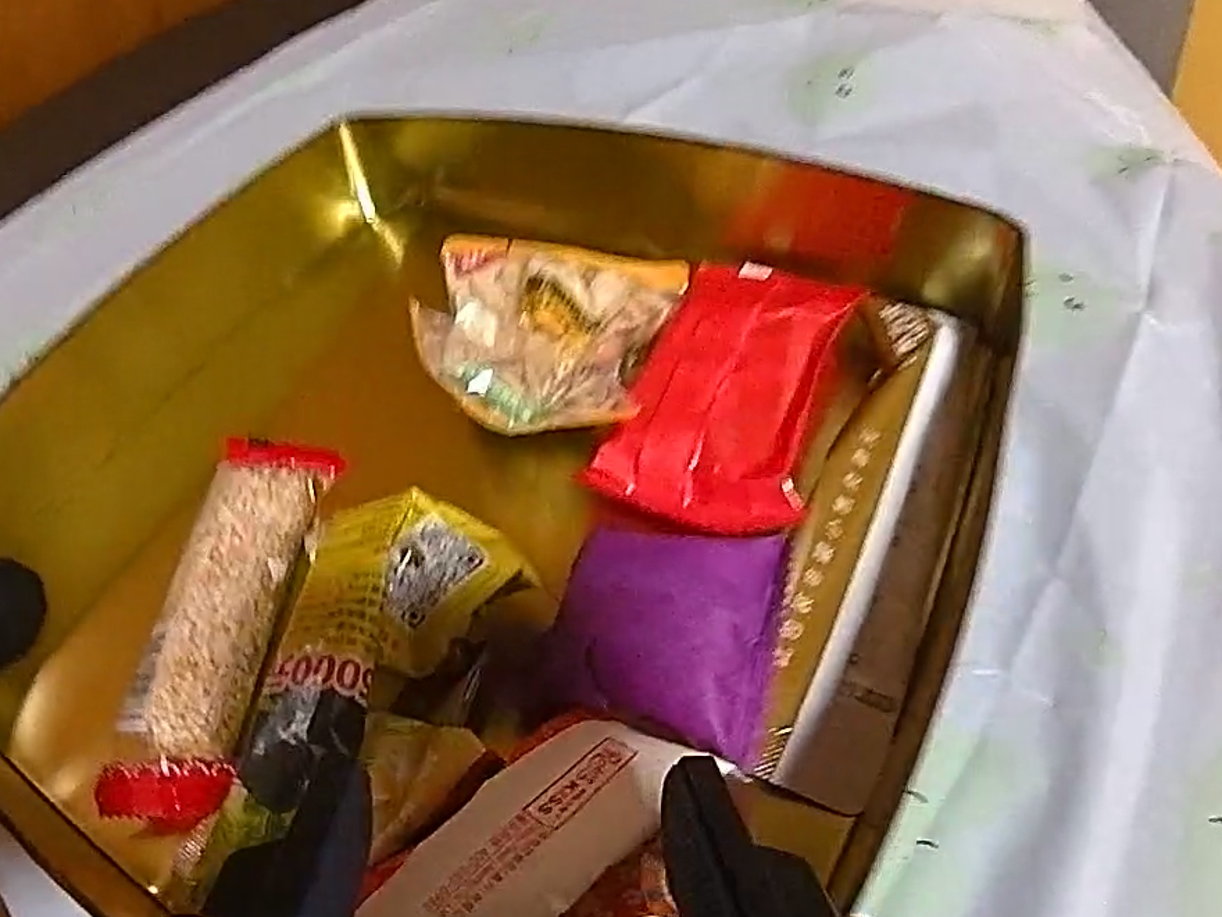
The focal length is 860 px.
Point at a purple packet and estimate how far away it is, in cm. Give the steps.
Pixel: (678, 634)
Edges: (557, 616), (773, 653)
Size in pixels = √((773 - 557)² + (653 - 616)²) = 219 px
Physical size ≈ 4.8 cm
Depth = focal length × physical size / size in pixels = 860 × 4.8 / 219 = 18.8 cm
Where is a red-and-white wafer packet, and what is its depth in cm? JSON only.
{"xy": [517, 894], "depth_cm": 14.5}
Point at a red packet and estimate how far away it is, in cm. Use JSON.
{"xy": [726, 400], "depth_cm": 22.4}
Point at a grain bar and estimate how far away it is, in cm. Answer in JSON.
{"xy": [227, 607], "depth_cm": 21.1}
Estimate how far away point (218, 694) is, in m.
0.20
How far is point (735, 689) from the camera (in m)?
0.17
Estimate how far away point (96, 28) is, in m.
0.66
